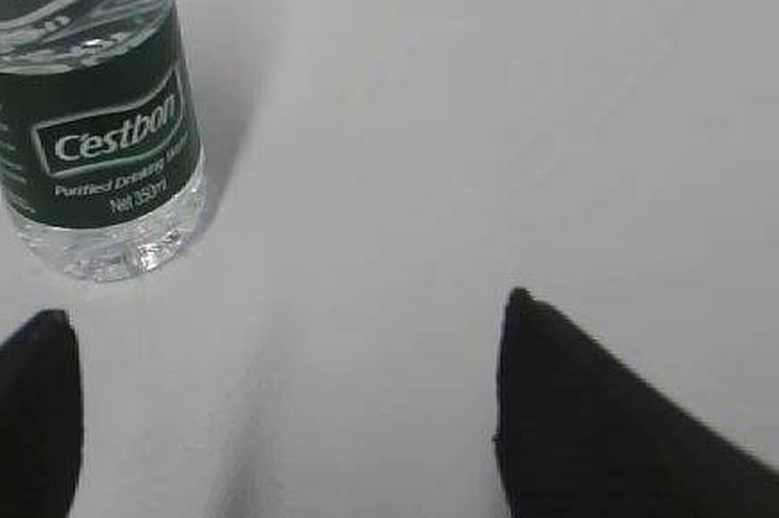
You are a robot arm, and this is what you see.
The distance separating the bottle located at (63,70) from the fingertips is 4.6 inches.
